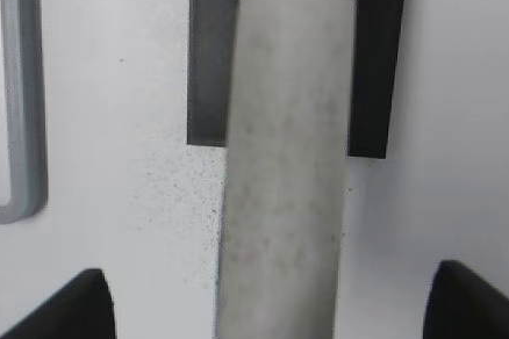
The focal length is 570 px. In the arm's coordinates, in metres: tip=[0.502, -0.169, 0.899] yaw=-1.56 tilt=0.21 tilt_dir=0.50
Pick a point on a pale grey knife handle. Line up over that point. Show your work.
Pale grey knife handle: at (275, 286)
Where the gripper would land: (272, 313)
Error right in the image ≈ 0.003 m
Error up in the image ≈ 0.017 m
Image right, in the arm's axes = (cos(yaw), sin(yaw)) = (cos(-1.56), sin(-1.56)) = (0.011, -1.000)
Image up, in the arm's axes = (-sin(yaw), cos(yaw)) = (1.000, 0.011)
Move = error right · image right + error up · image up = 0.003 · (0.011, -1.000) + 0.017 · (1.000, 0.011) = (0.017, -0.003) m
Goal = tip + move = (0.502, -0.169) + (0.017, -0.003) = (0.519, -0.172) m
Length of the move = √(0.017² + (-0.003)²) = 0.017 m
Lined up before moving (within 0.02 m)? 0.017 < 0.02, so yes
